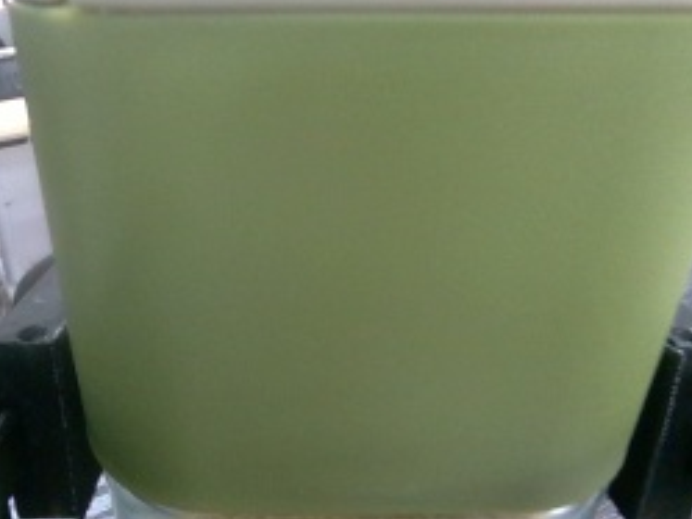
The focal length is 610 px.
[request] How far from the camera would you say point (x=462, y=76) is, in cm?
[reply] 4.7 cm
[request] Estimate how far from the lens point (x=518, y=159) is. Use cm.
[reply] 5.0 cm
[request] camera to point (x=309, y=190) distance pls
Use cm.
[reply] 5.0 cm
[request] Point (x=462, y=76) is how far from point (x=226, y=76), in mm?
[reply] 18 mm
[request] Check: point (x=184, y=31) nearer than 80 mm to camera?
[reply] yes
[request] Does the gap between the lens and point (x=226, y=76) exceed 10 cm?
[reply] no
